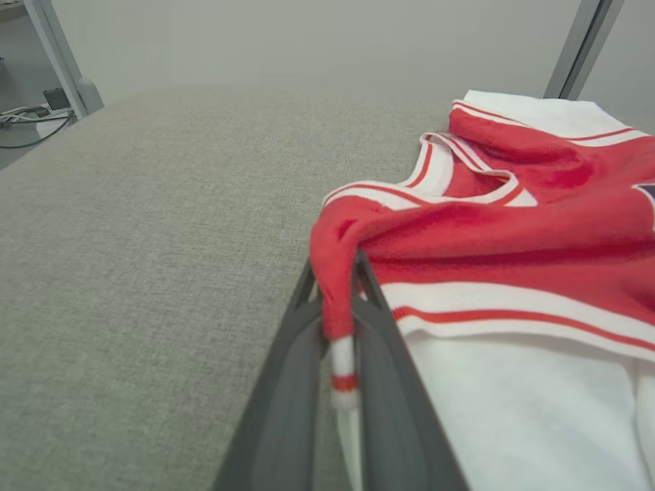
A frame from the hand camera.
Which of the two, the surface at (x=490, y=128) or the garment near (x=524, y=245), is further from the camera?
Looks like the surface at (x=490, y=128).
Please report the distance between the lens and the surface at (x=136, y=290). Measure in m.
Looks like 0.166 metres.
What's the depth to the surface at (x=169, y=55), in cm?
It's roughly 67.0 centimetres from the lens.
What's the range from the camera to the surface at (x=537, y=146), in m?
About 0.204 metres from the camera.
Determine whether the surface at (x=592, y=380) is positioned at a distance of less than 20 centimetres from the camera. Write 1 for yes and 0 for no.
1
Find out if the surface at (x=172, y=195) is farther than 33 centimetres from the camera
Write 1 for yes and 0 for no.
0
